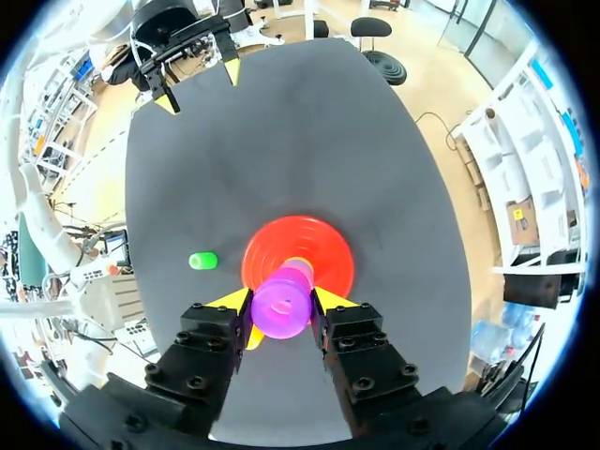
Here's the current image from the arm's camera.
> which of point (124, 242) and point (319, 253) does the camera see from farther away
point (124, 242)
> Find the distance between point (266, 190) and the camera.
32.5 cm
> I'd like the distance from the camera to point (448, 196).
28.6 cm
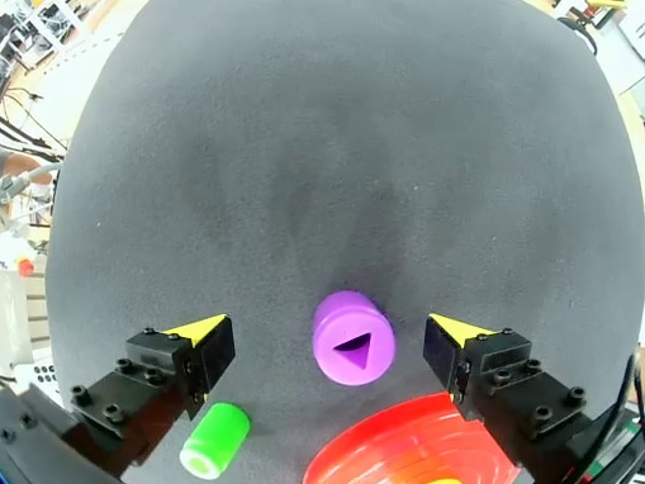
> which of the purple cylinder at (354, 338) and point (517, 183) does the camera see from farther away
point (517, 183)
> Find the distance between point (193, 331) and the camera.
9.1 cm
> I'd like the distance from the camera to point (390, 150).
14.9 cm
